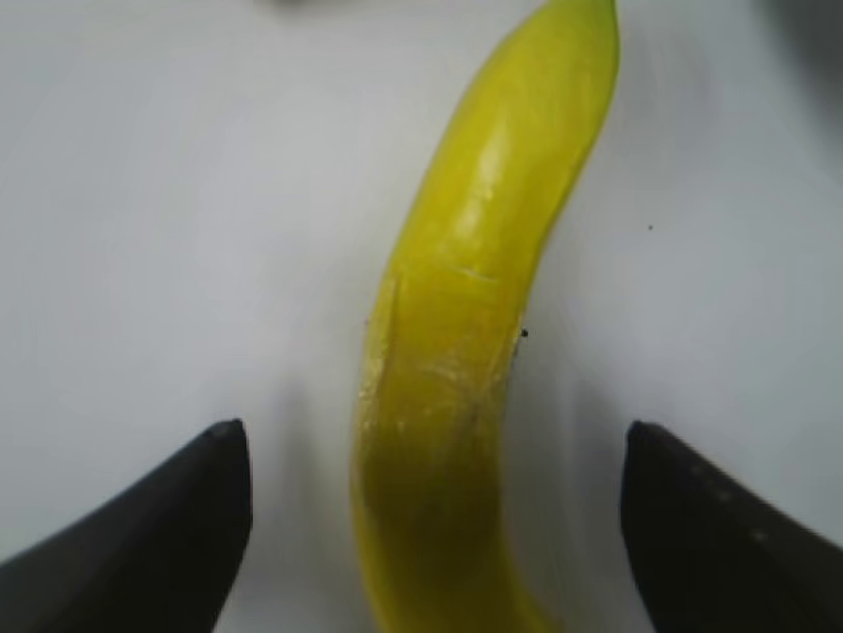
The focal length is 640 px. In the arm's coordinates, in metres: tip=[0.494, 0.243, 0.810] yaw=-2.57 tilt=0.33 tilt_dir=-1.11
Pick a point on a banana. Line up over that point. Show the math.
Banana: at (474, 344)
Spot straight below the gripper: (432, 446)
Offset right in the image ≈ 0.009 m
Offset up in the image ≈ 0.022 m
Image right, in the arm's axes = (cos(yaw), sin(yaw)) = (cos(-2.57), sin(-2.57)) = (-0.841, -0.541)
Image up, in the arm's axes = (-sin(yaw), cos(yaw)) = (0.541, -0.841)
Move = offset right · image right + offset up · image up = 0.009 · (-0.841, -0.541) + 0.022 · (0.541, -0.841) = (0.004, -0.023) m
Target = tip + move = (0.494, 0.243) + (0.004, -0.023) = (0.498, 0.220) m
Length of the move = √(0.004² + (-0.023)²) = 0.023 m
Lined up already (within 0.02 m)? 0.023 ≥ 0.02, so no
